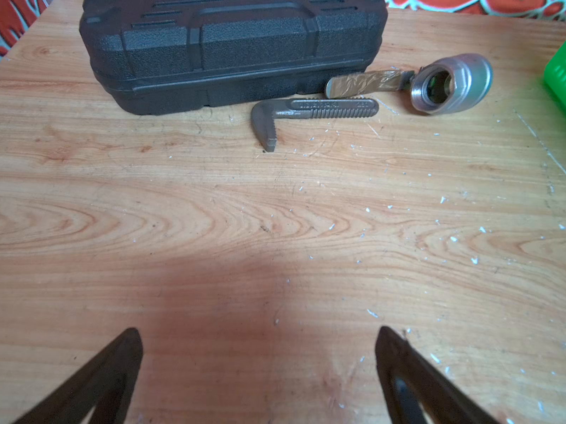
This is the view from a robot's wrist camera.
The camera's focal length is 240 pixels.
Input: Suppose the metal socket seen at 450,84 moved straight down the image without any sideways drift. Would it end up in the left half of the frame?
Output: No
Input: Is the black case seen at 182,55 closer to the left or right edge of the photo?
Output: Left
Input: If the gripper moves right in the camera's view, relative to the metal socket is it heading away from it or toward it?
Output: Toward it
